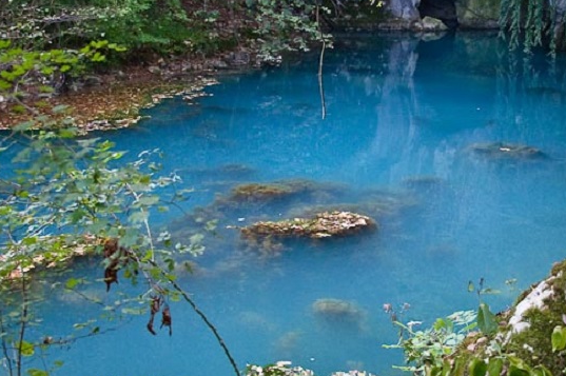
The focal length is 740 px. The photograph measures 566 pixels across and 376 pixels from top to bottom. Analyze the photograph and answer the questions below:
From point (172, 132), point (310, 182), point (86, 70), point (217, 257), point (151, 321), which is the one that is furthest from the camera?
point (86, 70)

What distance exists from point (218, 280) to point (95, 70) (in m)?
8.69

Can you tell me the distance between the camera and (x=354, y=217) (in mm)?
8357

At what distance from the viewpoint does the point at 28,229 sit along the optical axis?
3391mm

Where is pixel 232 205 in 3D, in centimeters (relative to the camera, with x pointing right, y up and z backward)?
(-58, -20, -886)

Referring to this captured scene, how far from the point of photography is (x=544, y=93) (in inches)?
578

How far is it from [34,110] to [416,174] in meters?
8.40

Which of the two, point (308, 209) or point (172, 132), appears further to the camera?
point (172, 132)

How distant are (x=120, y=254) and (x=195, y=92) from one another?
1226 centimetres

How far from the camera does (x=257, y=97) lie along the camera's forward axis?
14.5m

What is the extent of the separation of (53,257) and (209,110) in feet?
34.0

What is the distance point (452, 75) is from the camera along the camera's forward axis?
54.9ft

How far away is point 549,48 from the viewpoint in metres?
18.8

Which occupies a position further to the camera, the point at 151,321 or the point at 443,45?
the point at 443,45

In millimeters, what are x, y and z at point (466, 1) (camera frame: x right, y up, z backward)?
(5823, 5937, -22982)

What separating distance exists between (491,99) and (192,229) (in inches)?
328

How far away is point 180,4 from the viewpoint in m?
16.8

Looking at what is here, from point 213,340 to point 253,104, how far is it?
8.22m

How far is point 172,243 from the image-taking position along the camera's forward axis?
271 centimetres

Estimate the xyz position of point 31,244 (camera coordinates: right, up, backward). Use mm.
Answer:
(-895, -200, -2796)

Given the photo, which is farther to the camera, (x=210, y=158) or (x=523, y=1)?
(x=523, y=1)

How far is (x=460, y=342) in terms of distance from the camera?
3353mm

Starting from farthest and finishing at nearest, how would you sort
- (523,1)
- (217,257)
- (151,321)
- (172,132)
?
(523,1)
(172,132)
(217,257)
(151,321)
